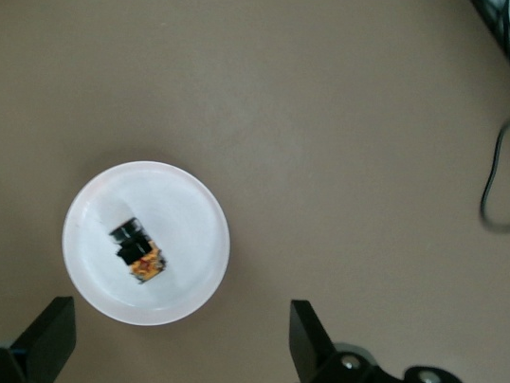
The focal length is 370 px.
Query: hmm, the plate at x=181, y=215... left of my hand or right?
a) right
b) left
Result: b)
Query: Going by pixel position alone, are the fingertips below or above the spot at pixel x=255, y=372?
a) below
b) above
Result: b)
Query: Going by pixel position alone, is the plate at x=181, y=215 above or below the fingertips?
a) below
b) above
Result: b)
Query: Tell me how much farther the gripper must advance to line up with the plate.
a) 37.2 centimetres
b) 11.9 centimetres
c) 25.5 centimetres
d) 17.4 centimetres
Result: c)
